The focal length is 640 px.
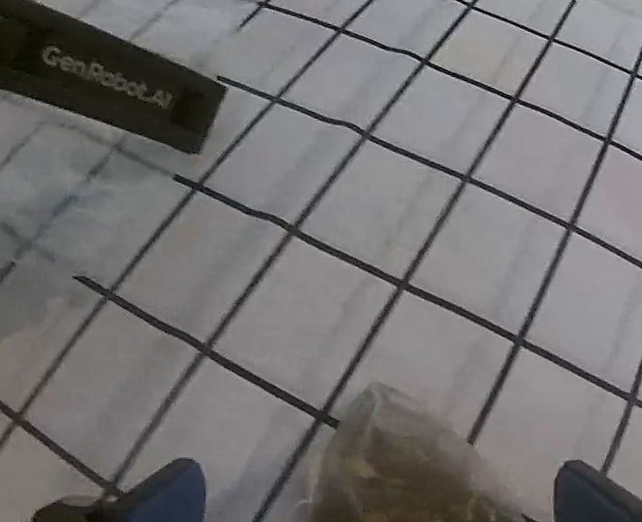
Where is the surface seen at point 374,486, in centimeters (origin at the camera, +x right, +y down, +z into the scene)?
(1.3, 5.5, 15.1)

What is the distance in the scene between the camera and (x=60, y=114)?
0.771 ft

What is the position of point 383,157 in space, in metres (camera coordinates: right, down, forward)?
(0.021, -0.035, 0.218)

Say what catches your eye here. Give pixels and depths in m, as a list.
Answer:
- pyramid tea bag (410,496): 0.150 m

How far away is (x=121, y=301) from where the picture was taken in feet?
0.625

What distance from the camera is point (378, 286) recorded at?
0.191 m

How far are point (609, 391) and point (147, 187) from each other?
162 mm

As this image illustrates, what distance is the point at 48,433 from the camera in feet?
0.550

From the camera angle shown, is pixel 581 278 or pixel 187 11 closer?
pixel 581 278

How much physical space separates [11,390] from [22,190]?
7.7cm

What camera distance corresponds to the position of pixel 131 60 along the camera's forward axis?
152mm

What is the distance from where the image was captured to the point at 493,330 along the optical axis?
18.3 cm

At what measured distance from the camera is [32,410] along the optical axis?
172 millimetres

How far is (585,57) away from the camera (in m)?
0.249

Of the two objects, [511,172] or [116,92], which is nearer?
[116,92]

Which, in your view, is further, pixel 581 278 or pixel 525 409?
pixel 581 278

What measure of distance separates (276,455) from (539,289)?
93 millimetres

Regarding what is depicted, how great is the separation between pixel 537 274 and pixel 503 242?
0.015m
